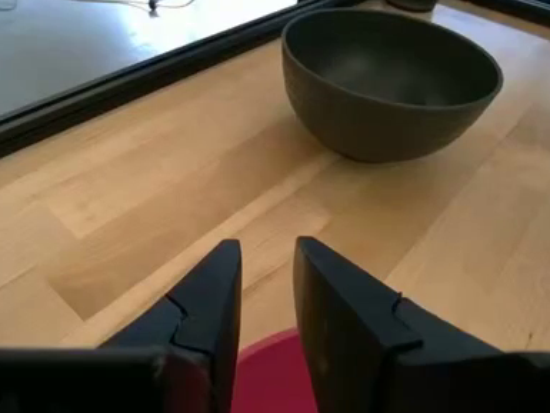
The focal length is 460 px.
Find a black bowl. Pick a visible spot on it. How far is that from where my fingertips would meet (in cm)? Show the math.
Where the fingertips would meet: at (266, 263), depth ≈ 11.0 cm
Black bowl: at (393, 82), depth ≈ 38.8 cm
Forward = object depth − fingertip depth = 38.8 − 11.0 = 27.8 cm
Right of the fingertips ≈ 13.3 cm
Down from the fingertips ≈ -10.3 cm
Distance = √(forward² + right² + down²) = √(27.8² + 13.3² + (-10.3)²) = 32.5 cm
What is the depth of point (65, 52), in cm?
214.2
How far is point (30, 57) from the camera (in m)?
2.08
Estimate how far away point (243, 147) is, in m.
0.35
